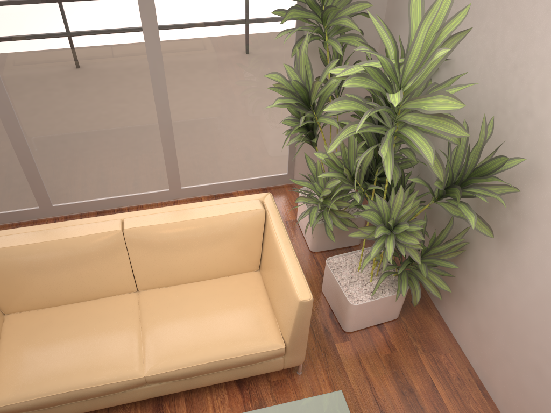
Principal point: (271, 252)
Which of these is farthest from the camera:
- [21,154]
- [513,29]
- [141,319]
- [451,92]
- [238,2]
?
[21,154]

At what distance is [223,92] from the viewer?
3456 millimetres

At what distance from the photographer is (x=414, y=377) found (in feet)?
9.67

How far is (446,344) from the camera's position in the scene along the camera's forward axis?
3116 millimetres

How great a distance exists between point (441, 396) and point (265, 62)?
2.52 m

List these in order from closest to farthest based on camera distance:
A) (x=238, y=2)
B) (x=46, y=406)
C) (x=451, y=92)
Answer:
(x=451, y=92) → (x=46, y=406) → (x=238, y=2)

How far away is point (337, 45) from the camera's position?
8.66ft

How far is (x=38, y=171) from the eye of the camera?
353 centimetres

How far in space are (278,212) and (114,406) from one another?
1.48 meters

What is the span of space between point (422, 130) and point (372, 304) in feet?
4.17

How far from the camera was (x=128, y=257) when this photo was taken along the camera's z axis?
2.70m

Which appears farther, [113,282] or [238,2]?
[238,2]

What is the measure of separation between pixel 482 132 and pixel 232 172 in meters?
2.33

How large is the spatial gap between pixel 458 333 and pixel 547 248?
1.04 meters

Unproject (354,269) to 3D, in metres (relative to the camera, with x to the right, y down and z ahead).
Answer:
(0.55, 0.11, 3.18)

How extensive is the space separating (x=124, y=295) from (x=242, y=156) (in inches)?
63.9

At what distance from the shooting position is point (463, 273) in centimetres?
293

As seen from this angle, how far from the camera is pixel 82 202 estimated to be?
3815mm

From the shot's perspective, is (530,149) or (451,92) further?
(530,149)

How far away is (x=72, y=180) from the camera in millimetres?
3665

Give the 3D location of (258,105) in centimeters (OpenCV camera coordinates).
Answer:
(-10, -111, 360)

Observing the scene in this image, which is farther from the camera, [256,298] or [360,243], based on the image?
[360,243]

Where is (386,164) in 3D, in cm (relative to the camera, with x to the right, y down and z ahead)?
(48, -37, 198)
